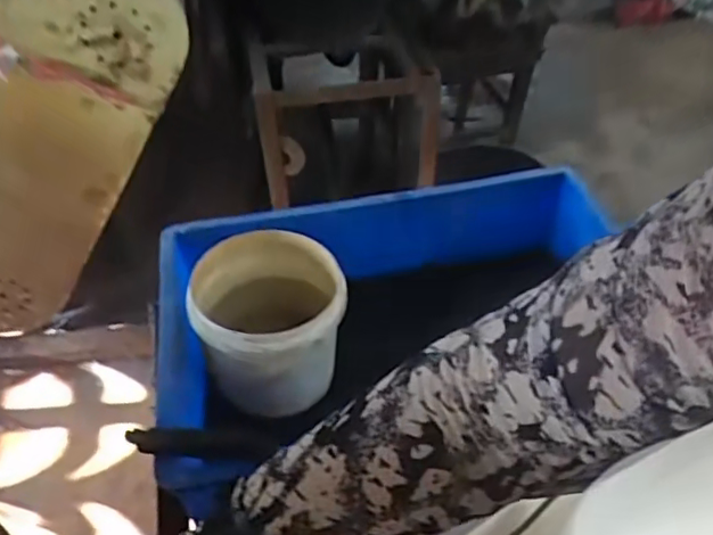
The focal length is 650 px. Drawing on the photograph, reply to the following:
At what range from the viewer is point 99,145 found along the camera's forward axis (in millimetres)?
1162

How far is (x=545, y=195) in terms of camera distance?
2.864ft

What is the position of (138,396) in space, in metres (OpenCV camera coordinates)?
(-0.518, 0.307, 1.550)

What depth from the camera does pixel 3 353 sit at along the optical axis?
153.6cm

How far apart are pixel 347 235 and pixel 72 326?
103.3cm

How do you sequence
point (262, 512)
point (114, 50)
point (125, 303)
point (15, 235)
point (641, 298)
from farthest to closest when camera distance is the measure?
point (125, 303) → point (15, 235) → point (114, 50) → point (262, 512) → point (641, 298)

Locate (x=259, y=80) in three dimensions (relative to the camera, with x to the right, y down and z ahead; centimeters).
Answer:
(-20.0, -38.4, 133.8)

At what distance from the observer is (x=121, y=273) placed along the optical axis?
1309 mm

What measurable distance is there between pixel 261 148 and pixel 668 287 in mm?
1176

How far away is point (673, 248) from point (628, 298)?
2.4cm

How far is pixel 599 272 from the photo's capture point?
26.2cm

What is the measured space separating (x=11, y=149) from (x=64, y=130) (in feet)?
0.328

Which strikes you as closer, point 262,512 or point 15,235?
point 262,512

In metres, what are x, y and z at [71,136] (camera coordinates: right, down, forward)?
(-0.491, -0.227, 1.124)

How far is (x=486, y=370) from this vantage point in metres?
0.292

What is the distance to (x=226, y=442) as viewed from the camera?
0.549 meters

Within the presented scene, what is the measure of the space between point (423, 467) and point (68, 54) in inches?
39.59

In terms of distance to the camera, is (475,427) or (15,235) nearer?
(475,427)

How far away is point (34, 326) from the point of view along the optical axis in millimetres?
1454

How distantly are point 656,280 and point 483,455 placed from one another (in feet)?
0.389

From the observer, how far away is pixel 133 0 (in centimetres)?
97.8

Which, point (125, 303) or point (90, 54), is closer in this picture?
point (90, 54)

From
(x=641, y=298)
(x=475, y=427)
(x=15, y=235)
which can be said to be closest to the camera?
(x=641, y=298)
